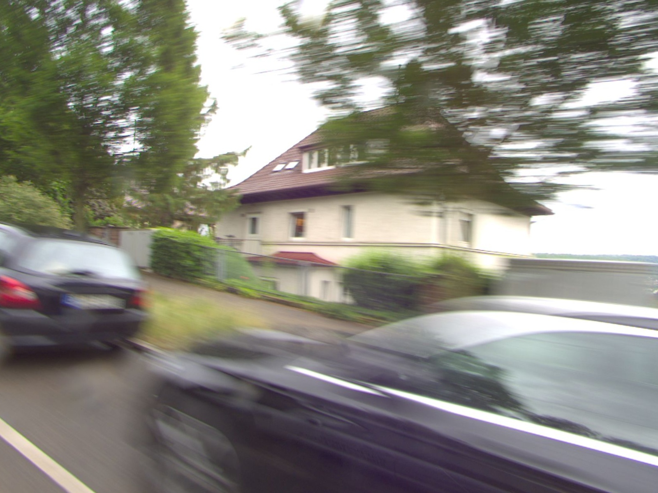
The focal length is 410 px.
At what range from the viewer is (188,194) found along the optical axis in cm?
1640

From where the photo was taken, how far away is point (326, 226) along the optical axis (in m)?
16.4

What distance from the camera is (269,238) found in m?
18.9

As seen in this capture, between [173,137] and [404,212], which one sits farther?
[404,212]

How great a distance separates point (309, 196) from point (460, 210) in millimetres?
13028

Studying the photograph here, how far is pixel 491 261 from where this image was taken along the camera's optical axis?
1625 cm

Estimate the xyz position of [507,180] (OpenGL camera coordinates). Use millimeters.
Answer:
(2115, 754, -4859)

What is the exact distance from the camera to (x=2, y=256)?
4.09 metres

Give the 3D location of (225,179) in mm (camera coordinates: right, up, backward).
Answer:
(-4355, 2717, -17209)

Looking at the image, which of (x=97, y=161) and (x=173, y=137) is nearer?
(x=97, y=161)

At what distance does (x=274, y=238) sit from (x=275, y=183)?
104 inches

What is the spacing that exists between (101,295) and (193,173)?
42.1 ft

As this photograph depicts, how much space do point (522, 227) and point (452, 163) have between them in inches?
650

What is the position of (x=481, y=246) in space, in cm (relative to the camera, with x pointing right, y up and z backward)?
(583, 1, -1556)

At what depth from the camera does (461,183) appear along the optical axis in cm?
427

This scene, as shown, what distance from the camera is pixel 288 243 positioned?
58.6ft

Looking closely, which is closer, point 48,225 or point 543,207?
point 543,207

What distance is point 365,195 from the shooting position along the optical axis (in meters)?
15.1

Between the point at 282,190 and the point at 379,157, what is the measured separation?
12.7 metres

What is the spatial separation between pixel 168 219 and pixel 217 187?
3.48 meters

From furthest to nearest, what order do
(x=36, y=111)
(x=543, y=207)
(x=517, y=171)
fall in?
(x=36, y=111) → (x=543, y=207) → (x=517, y=171)

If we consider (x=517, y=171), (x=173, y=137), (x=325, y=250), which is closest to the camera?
(x=517, y=171)

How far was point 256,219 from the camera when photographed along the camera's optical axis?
20.7m
